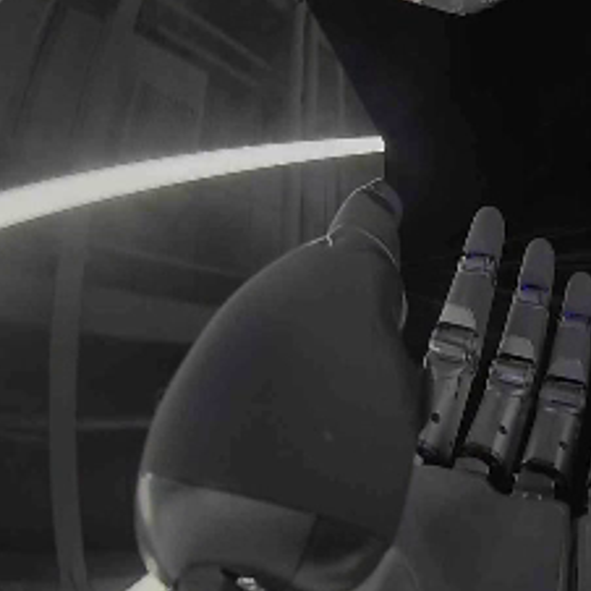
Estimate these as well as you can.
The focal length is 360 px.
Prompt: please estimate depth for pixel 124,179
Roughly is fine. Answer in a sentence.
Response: The camera sees pixel 124,179 at a depth of 1.5 m.

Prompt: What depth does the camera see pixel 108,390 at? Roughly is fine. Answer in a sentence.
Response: The camera is separated from pixel 108,390 by 2.0 m.

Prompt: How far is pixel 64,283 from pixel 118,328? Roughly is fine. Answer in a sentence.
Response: Pixel 64,283 and pixel 118,328 are 0.4 m apart.

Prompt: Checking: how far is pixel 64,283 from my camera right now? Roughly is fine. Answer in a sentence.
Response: Seen from the camera, pixel 64,283 lies at a depth of 1.9 m.

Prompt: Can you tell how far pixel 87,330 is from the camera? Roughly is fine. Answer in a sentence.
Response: The distance from the camera to pixel 87,330 comes out to 2.0 m.

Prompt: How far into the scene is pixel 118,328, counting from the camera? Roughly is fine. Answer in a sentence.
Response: The camera is separated from pixel 118,328 by 2.1 m.

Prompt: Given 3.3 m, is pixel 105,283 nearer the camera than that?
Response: Yes

